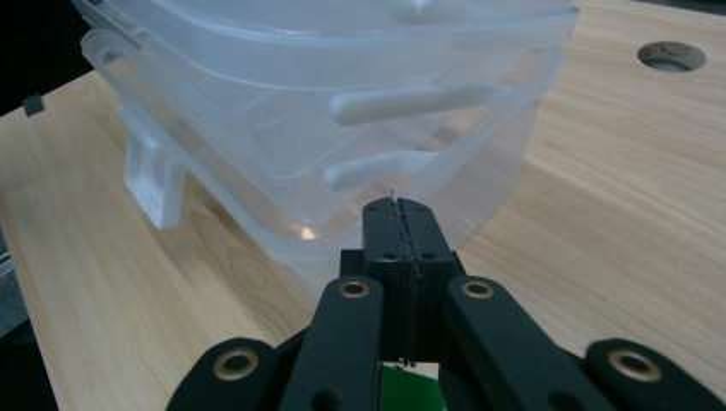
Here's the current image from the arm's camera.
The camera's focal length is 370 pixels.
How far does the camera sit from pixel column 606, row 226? 23.5 centimeters.
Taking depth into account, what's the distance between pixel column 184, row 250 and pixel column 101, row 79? 35.0 centimeters.
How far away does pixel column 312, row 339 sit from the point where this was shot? 6.0 centimeters.
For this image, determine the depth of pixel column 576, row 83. 32.6 centimeters.
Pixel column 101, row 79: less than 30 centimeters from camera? No.
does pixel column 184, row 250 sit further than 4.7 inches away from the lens Yes.
